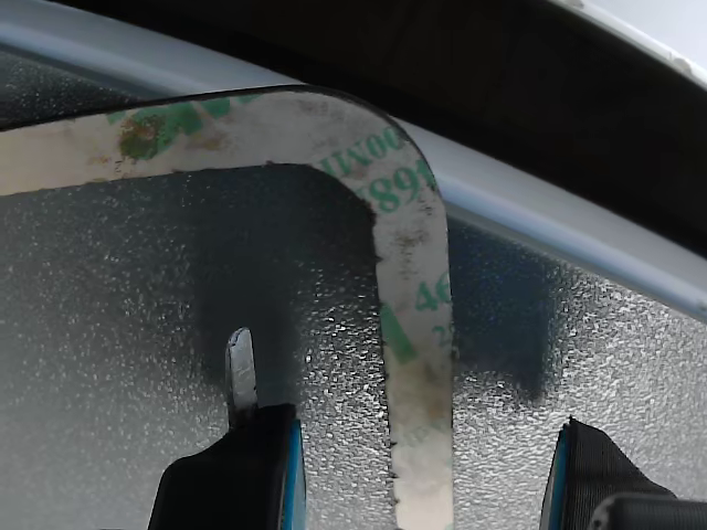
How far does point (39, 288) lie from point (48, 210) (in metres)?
0.02

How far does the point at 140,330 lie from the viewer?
0.13m

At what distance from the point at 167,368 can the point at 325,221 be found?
41 mm

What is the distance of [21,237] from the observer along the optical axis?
0.12 metres

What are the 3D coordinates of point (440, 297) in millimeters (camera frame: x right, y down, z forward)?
(12, 2, 122)

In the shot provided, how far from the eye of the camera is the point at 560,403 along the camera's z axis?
0.443 feet

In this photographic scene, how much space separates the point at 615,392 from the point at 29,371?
4.39 inches

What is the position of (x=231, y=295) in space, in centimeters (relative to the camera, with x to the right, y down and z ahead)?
(-2.2, 0.2, 12.4)

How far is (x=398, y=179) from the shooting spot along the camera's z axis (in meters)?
0.11

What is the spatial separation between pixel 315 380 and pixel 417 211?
0.119ft

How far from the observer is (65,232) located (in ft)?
0.39

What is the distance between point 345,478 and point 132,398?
0.04m

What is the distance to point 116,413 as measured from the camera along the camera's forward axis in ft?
0.45

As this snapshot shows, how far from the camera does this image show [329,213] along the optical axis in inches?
4.62

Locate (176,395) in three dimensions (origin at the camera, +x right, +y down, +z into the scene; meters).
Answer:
(-0.035, 0.021, 0.134)

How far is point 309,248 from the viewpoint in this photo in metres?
0.12

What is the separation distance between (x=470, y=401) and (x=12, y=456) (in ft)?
0.32

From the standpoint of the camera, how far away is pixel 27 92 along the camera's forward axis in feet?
0.35
